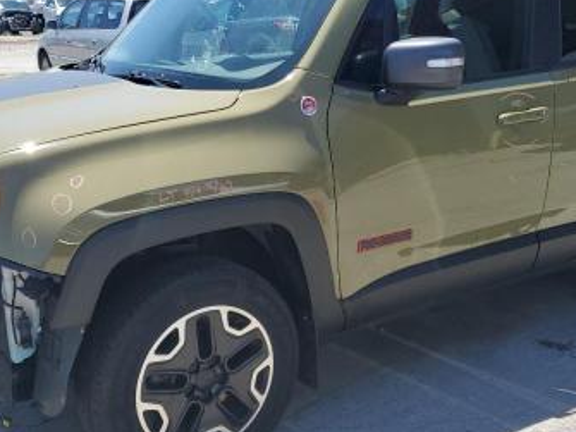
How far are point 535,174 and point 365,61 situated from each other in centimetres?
103

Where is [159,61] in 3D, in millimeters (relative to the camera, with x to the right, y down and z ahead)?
(-534, -641, 3761)

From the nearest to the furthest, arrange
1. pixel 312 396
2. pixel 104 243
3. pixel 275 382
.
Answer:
pixel 104 243
pixel 275 382
pixel 312 396

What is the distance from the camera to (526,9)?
3.88m

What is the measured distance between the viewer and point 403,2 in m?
3.52

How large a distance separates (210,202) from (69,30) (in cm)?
1261

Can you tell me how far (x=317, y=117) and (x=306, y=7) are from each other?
1.59 feet

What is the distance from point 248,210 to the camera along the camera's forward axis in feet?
9.93

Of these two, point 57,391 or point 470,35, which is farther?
point 470,35

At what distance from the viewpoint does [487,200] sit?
12.3ft

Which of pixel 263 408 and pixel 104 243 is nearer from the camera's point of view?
pixel 104 243

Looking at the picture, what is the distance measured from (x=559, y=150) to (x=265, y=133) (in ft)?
5.02

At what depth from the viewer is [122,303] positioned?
116 inches

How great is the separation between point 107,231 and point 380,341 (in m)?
2.04

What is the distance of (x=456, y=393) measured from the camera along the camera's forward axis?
3.89 meters

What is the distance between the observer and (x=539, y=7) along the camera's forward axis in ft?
12.8

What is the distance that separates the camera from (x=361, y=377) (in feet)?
13.3

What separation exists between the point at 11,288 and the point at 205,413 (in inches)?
32.1

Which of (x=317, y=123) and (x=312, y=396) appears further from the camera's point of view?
(x=312, y=396)

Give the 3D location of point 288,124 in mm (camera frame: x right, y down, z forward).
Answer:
(0, -318, 3162)

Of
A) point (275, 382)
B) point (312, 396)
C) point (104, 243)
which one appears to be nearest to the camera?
point (104, 243)

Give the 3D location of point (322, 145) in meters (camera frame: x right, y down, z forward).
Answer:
(0.12, -0.25, 3.22)

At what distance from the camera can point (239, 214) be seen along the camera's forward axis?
9.87 feet
